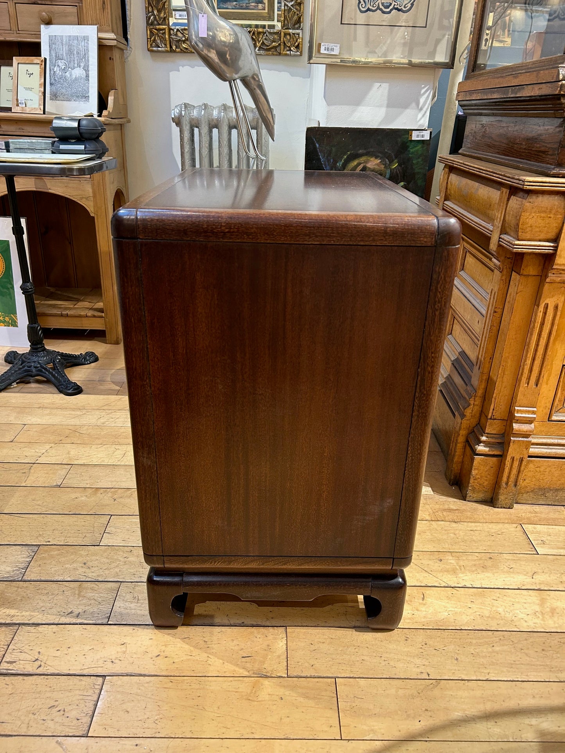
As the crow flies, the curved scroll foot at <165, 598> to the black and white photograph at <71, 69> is seven feet.
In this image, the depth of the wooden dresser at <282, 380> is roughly four feet.
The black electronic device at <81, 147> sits eight feet from the camera.
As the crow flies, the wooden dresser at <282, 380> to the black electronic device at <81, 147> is five feet.
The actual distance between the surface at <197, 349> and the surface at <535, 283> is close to three feet.
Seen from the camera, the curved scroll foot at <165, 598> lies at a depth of five feet.
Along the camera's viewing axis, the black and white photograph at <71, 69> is nine feet out.
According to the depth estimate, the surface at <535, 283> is six feet from the camera.
